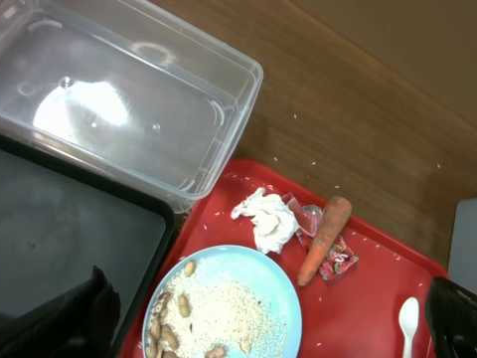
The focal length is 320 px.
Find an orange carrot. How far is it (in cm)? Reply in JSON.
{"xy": [336, 214], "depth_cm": 43.0}
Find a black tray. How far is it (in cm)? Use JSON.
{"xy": [122, 208], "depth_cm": 38.7}
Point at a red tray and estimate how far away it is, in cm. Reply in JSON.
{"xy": [352, 307], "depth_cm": 44.5}
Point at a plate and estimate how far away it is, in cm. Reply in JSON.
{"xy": [252, 268], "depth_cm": 40.9}
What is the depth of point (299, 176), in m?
0.48
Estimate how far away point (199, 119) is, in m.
0.45
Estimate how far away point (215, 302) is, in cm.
38.7
